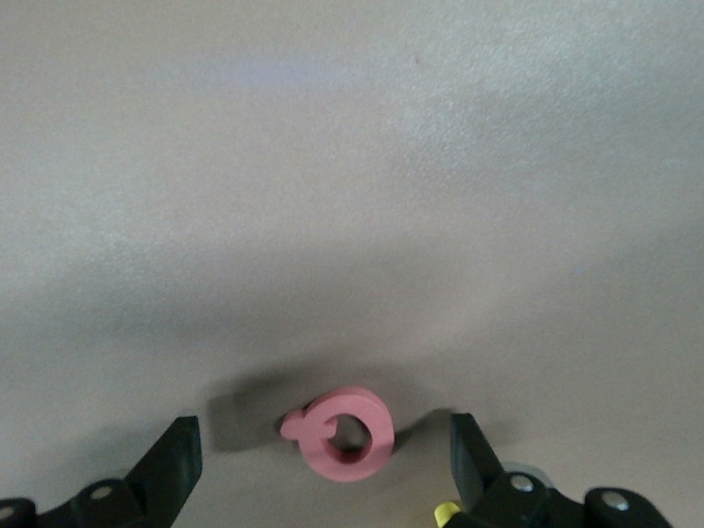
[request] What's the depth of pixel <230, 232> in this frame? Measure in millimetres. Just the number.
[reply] 144
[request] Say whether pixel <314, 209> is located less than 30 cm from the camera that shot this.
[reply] yes
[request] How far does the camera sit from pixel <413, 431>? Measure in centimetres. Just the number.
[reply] 15.3
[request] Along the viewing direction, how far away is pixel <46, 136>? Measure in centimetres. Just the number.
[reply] 14.0
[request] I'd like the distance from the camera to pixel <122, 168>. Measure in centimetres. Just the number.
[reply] 14.1
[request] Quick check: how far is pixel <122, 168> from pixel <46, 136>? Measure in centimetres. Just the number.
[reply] 2.7
